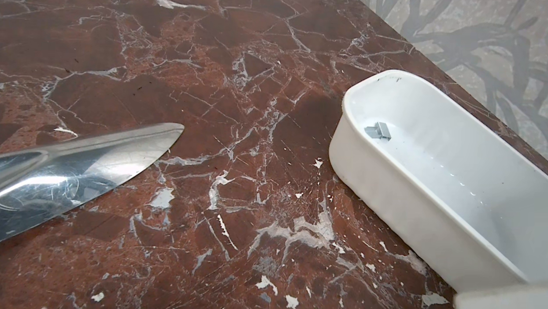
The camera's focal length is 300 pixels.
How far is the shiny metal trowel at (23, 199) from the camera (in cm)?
18.1
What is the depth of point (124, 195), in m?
0.227
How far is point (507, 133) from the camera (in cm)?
49.0
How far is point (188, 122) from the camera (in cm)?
28.8
